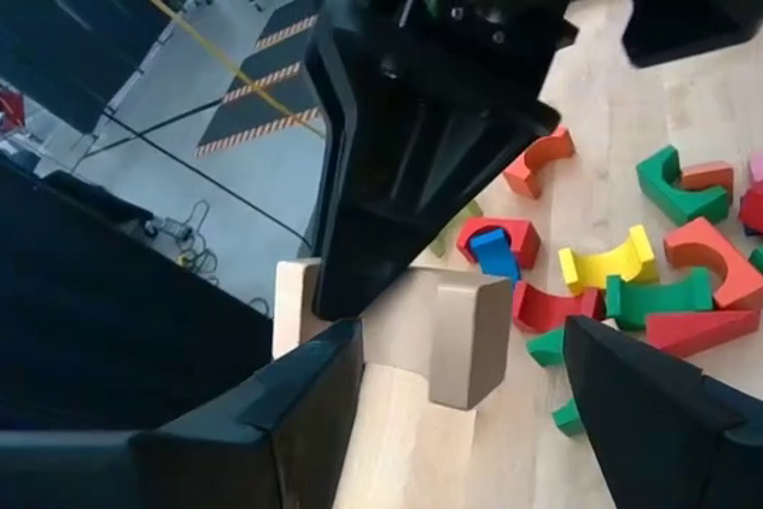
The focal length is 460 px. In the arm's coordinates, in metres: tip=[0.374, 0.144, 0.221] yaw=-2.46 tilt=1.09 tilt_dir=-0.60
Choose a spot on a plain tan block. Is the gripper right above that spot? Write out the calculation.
Plain tan block: at (463, 341)
Spot straight below the gripper: (478, 350)
Error right in the picture ≈ -0.003 m
Error up in the picture ≈ 0.003 m
Picture right, in the arm's axes = (cos(yaw), sin(yaw)) = (cos(-2.46), sin(-2.46)) = (-0.777, -0.630)
Picture up, in the arm's axes = (-sin(yaw), cos(yaw)) = (0.630, -0.777)
Move = error right × picture right + error up × picture up = -0.003 × (-0.777, -0.630) + 0.003 × (0.630, -0.777) = (0.004, 0.000) m
New position = tip + move = (0.374, 0.144) + (0.004, 0.000) = (0.378, 0.144) m
Distance to move = √(0.004² + 0.000²) = 0.004 m
Lined up (within 0.02 m)? 0.004 < 0.02, so yes
